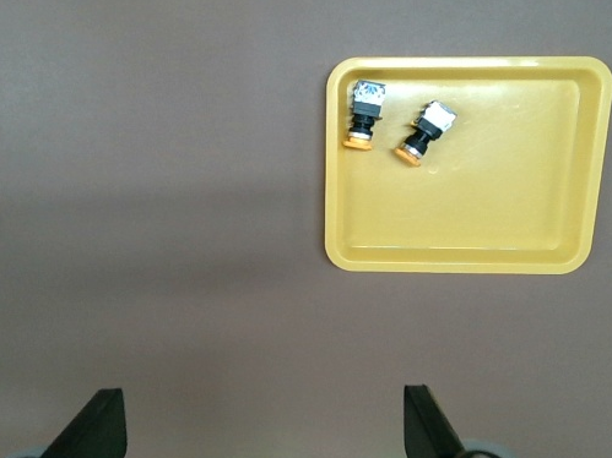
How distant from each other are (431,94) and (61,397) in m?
0.683

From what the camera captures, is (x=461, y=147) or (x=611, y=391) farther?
(x=611, y=391)

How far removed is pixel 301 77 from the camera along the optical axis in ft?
1.933

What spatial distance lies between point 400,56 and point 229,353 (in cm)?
46.1

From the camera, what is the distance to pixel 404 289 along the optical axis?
64.8 cm

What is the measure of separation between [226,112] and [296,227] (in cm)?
17.5

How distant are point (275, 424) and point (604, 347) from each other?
474mm

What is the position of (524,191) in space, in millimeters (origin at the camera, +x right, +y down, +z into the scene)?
(280, -48, 612)

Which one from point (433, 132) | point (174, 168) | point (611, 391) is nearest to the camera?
point (433, 132)

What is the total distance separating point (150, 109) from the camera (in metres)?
0.604

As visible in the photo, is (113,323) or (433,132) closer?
(433,132)

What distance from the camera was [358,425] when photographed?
699 millimetres

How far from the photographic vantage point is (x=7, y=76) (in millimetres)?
601

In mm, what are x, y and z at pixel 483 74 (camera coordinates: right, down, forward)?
(216, -189, 576)

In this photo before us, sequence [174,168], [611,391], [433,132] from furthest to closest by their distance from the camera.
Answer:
[611,391]
[174,168]
[433,132]

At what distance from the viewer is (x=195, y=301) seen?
664 millimetres

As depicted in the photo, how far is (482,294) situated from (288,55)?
1.324ft

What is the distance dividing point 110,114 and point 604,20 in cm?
61.5

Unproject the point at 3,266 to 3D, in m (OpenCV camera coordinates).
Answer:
(-0.432, 0.053, 0.662)

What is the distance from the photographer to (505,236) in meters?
0.627

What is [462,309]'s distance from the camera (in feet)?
2.136

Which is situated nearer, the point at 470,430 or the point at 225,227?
the point at 225,227

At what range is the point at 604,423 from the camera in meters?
0.682
